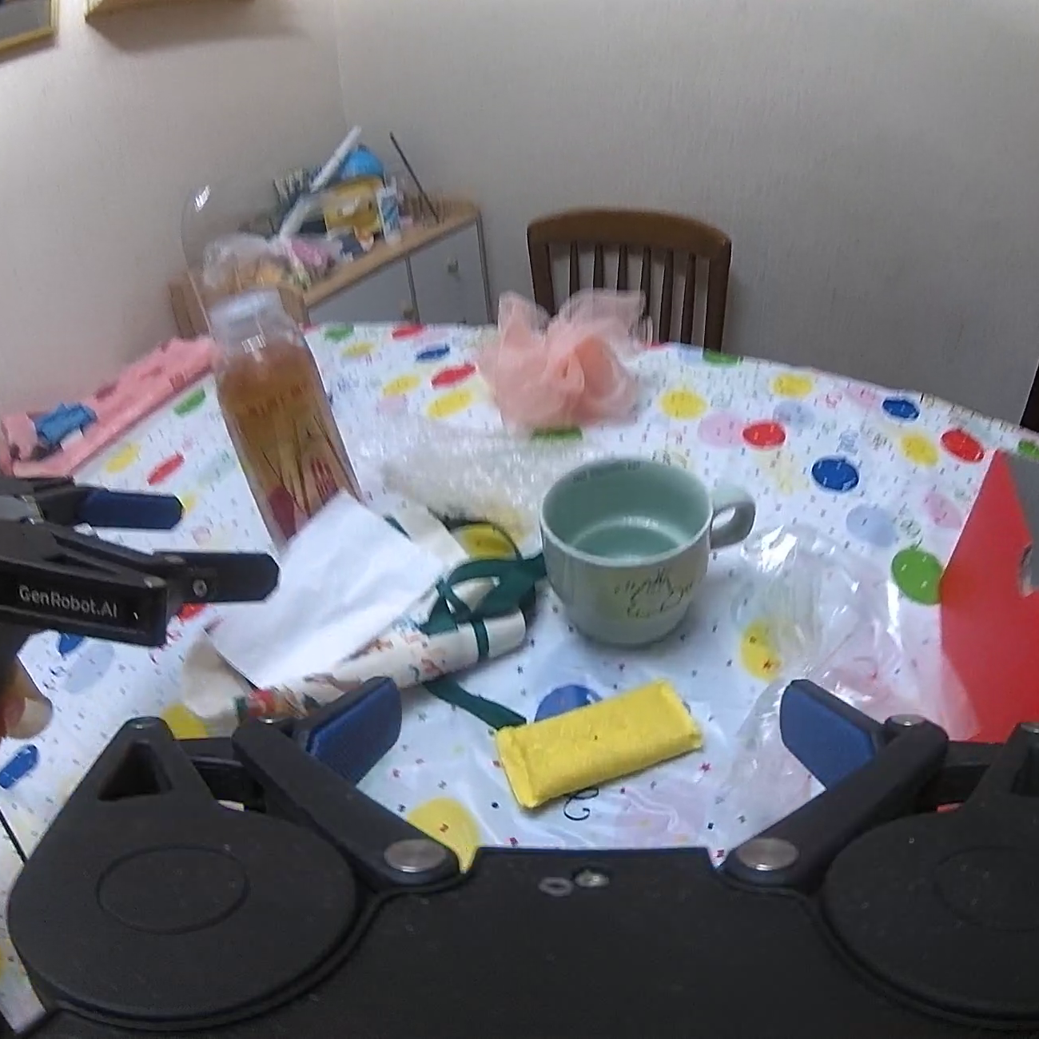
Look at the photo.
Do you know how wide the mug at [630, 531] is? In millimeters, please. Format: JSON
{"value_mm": 91}
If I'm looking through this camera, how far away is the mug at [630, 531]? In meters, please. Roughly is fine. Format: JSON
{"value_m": 0.34}
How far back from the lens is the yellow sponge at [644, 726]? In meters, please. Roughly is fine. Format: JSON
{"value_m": 0.27}
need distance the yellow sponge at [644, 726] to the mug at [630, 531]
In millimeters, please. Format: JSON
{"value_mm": 119}
